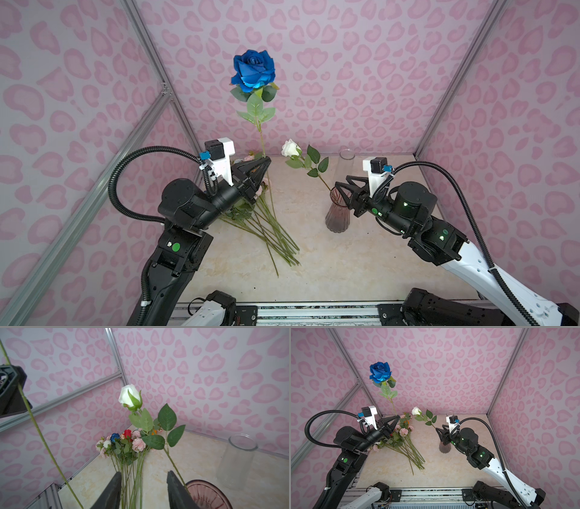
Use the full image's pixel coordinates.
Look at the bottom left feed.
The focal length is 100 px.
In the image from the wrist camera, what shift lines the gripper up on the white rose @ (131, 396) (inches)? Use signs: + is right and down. [-1.0, -1.1]
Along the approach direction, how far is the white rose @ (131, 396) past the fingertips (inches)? 6.2
